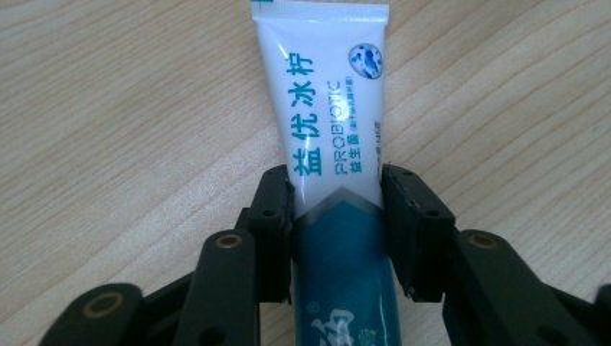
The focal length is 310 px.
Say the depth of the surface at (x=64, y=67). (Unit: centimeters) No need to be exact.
12 cm.
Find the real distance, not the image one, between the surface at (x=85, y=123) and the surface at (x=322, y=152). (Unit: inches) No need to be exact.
4 in.
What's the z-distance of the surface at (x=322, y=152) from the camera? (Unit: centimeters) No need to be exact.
8 cm.
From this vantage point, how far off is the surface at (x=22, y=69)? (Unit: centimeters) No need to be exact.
12 cm.
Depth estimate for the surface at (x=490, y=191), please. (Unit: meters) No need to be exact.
0.11 m.
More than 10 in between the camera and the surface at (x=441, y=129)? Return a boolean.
False
